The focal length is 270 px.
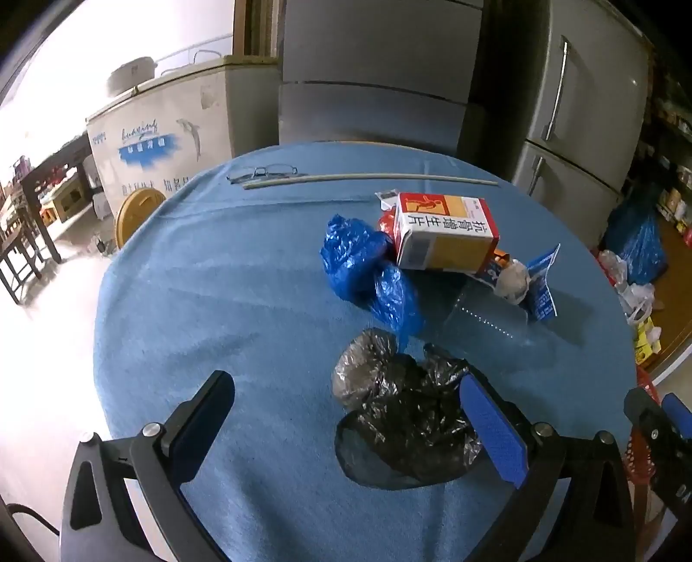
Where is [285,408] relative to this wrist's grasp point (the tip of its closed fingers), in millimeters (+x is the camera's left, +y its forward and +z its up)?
(44, 49, -47)

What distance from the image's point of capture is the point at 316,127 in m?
0.71

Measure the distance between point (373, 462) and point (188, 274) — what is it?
0.27 metres

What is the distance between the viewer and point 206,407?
0.259ft

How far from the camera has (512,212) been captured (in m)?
0.44

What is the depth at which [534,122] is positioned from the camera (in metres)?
0.55

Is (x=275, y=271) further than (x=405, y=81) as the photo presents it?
No

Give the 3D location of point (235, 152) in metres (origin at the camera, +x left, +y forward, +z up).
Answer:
(0.432, 0.872, 0.566)

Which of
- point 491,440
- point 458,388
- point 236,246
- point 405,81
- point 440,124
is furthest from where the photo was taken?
point 440,124

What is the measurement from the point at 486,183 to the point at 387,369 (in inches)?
22.36

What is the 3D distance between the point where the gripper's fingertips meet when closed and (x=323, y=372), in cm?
7.7

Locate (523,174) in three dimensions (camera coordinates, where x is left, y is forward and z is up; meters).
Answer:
(-0.599, 0.677, 0.410)

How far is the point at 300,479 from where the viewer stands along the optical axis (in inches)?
5.71

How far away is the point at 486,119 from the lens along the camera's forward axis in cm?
101.9

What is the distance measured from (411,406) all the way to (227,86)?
1083 millimetres

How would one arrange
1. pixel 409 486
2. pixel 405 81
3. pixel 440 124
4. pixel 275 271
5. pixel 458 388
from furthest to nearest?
pixel 440 124 > pixel 405 81 > pixel 275 271 > pixel 458 388 > pixel 409 486

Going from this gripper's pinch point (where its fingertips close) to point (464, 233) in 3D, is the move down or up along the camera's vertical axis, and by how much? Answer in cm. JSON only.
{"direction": "up", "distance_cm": 8.3}

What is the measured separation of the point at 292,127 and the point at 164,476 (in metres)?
0.90

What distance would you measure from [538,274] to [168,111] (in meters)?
1.30

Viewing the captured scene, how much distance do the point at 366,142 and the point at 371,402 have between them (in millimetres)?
689

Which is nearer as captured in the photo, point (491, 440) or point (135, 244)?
point (491, 440)

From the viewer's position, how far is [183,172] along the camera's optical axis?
934 millimetres

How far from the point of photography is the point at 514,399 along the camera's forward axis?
18.8 cm

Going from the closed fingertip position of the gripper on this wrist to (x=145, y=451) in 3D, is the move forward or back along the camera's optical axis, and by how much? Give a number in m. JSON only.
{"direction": "back", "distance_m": 0.080}

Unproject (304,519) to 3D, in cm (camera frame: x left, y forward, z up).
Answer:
(2.6, 12.5, -14.3)

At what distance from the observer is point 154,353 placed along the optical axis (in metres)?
0.20

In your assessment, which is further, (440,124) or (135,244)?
(440,124)
